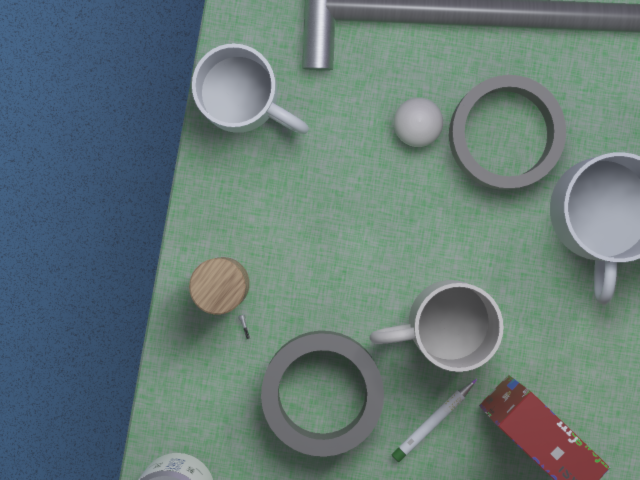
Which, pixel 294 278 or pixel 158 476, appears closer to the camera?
pixel 158 476

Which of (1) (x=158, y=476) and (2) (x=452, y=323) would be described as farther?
(2) (x=452, y=323)

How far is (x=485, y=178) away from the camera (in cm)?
148.4

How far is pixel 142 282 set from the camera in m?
2.254

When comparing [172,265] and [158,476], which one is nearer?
[158,476]

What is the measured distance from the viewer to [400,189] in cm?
153.2

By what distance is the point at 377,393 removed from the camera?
1.485 metres

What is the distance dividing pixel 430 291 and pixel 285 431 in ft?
0.567

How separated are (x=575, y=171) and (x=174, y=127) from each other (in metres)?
0.896

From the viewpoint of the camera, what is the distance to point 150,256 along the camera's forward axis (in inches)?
88.72

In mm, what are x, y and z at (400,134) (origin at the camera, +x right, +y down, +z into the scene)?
(69, -90, 1502)

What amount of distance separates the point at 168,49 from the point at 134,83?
6.2 centimetres

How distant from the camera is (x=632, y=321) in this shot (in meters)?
1.532

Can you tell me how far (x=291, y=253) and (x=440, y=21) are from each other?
239 millimetres

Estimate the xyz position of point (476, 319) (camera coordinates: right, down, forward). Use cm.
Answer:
(13.6, 6.9, 152.8)

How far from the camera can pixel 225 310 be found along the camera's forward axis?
4.736 ft

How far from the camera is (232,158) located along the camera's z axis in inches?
60.33
